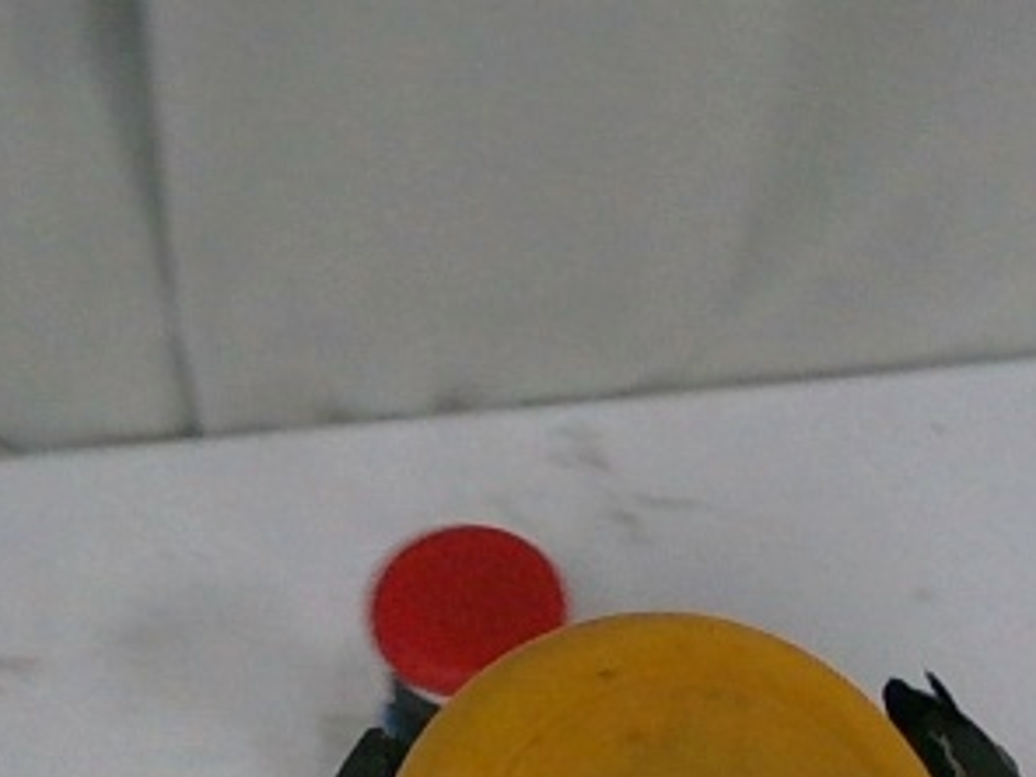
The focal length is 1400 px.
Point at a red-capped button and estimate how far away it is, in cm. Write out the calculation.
Pixel: (470, 593)
Opposite edges: (382, 649), (538, 550)
Apparent size = √((538 − 382)² + (649 − 550)²) = 185 px
Physical size ≈ 3.6 cm
Depth = focal length × physical size / apparent size = 1400 × 3.6 / 185 = 27.2 cm
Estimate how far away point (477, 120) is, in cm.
29.5
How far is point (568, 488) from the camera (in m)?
0.377
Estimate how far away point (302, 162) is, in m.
0.295
